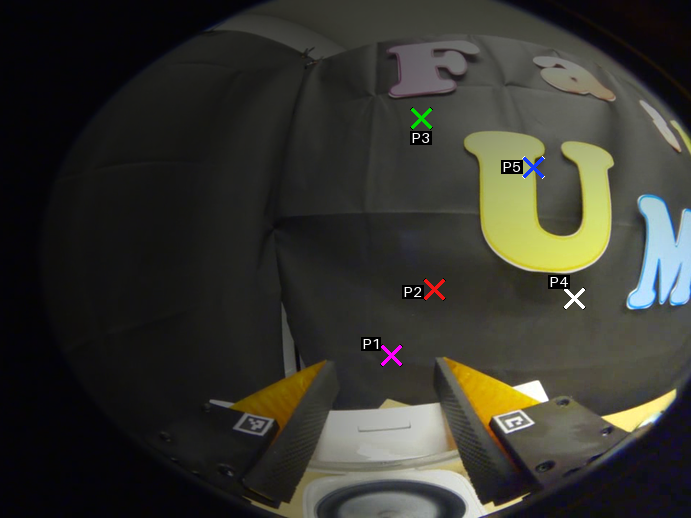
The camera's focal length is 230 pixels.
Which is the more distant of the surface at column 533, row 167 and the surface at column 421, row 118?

The surface at column 421, row 118 is more distant.

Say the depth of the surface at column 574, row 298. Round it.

Maybe 10 inches.

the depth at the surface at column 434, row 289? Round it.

I'd estimate 15 inches.

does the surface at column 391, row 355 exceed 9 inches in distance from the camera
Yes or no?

Yes.

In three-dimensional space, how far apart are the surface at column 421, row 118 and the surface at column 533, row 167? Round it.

It comes to 10 inches.

